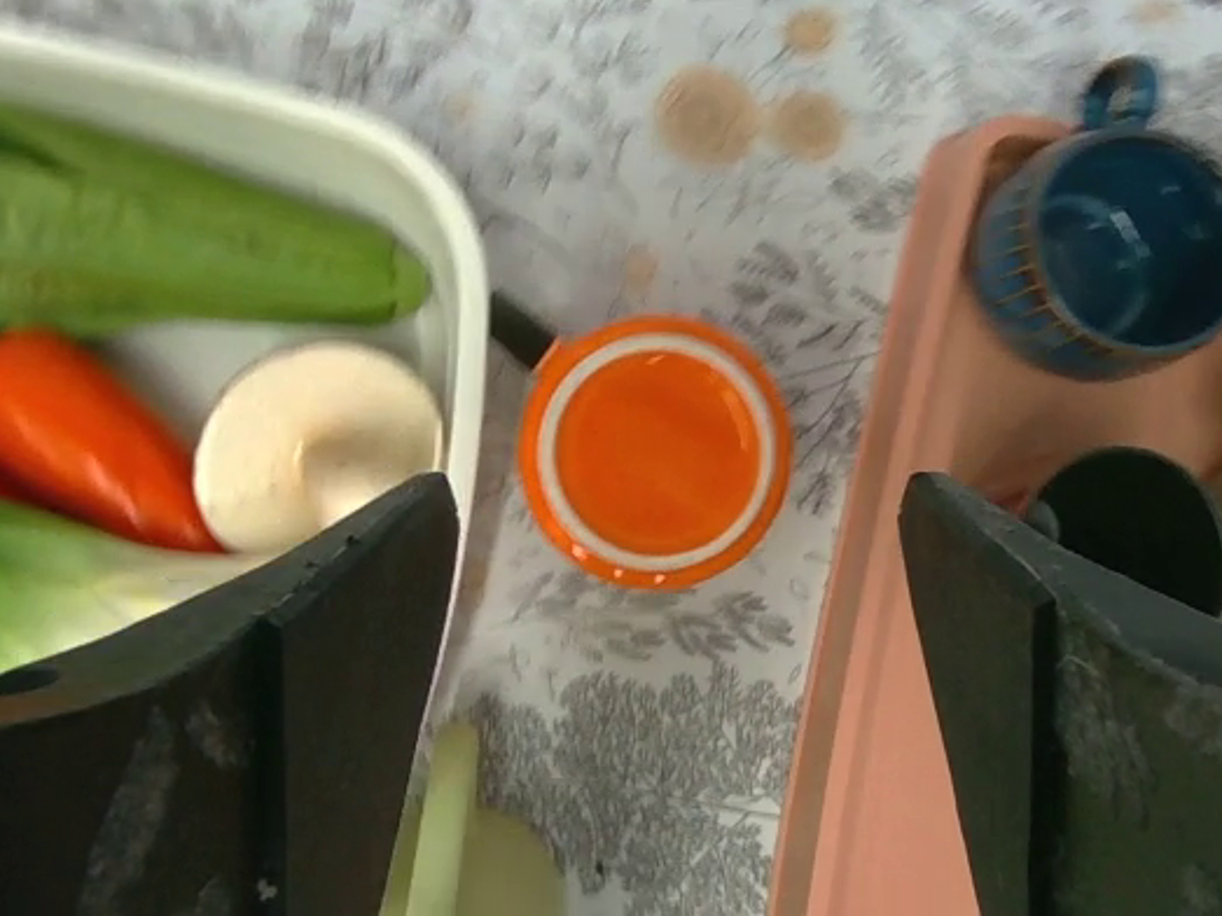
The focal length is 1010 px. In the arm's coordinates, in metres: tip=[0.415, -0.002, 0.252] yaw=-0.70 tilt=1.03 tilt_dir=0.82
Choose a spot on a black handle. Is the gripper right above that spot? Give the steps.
Black handle: at (517, 332)
Going straight down, the gripper lands at: (642, 507)
Error right in the image ~ -0.043 m
Error up in the image ~ 0.065 m
Image right, in the arm's axes = (cos(yaw), sin(yaw)) = (cos(-0.70), sin(-0.70)) = (0.765, -0.644)
Image up, in the arm's axes = (-sin(yaw), cos(yaw)) = (0.644, 0.765)
Move = error right * image right + error up * image up = -0.043 * (0.765, -0.644) + 0.065 * (0.644, 0.765) = (0.009, 0.077) m
Target = tip + move = (0.415, -0.002) + (0.009, 0.077) = (0.424, 0.075) m
Distance to move = sqrt(0.009**2 + 0.077**2) = 0.078 m
Lined up (within 0.02 m)? 0.078 >= 0.02, so no
